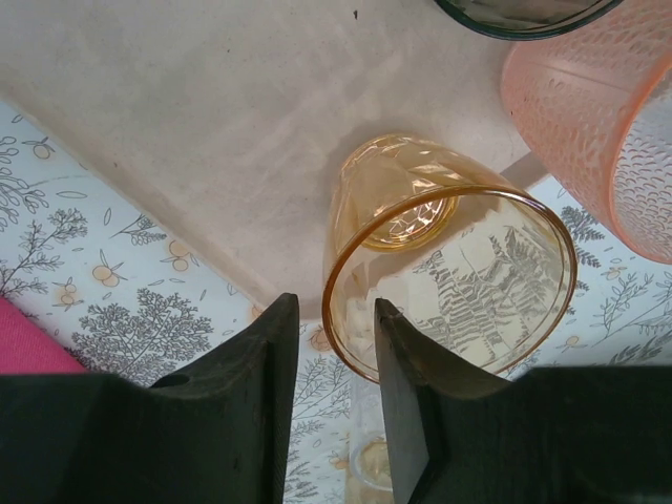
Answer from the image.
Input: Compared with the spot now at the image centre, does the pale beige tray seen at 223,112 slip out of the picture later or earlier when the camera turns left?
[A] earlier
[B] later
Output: B
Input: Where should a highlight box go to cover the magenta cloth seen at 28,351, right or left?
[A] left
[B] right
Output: A
